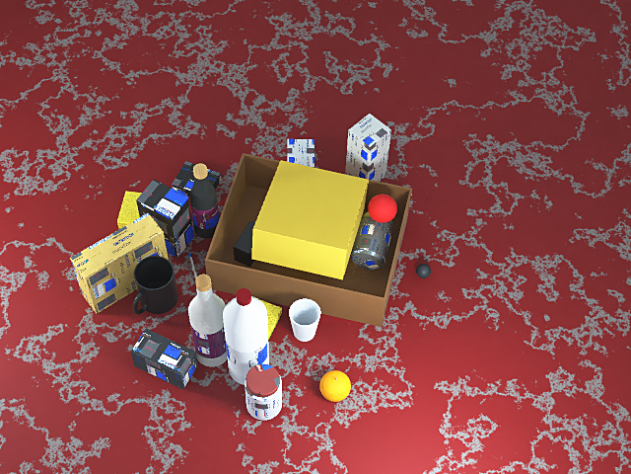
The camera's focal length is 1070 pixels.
What distance is there between pixel [82, 313] and the bottle at [207, 324], in m? Just the number.
Answer:
0.37
How far back from the lens is pixel [246, 125], in m? Just the number.
Answer:
2.67
How far does the bottle at [207, 324] lie from the point of view of this shot, in m? Just the number.
Answer:
2.15
What's the spatial distance between the jar at [371, 243] and the box at [368, 149], in m? Just the number.
Answer:
0.22
Distance of pixel [191, 439] from the lens, in m? Just the number.
Answer:
2.22
Estimate the true distance between pixel [428, 185] and pixel [570, 418]. I need it in m. Just the number.
Answer:
0.66
